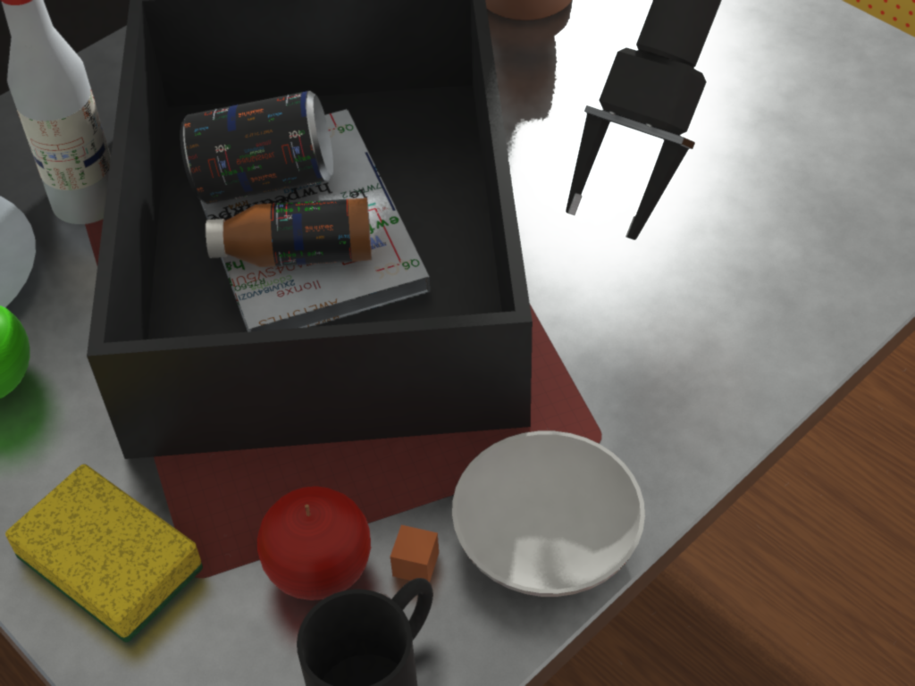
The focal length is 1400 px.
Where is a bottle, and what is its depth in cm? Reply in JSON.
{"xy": [294, 233], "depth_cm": 108.1}
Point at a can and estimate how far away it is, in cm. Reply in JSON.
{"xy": [256, 147], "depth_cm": 110.8}
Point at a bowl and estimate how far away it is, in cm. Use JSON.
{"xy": [548, 513], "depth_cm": 98.4}
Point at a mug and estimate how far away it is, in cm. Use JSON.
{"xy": [363, 638], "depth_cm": 90.1}
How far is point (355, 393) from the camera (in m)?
0.990
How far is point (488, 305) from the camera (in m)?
1.111
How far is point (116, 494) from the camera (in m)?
0.972
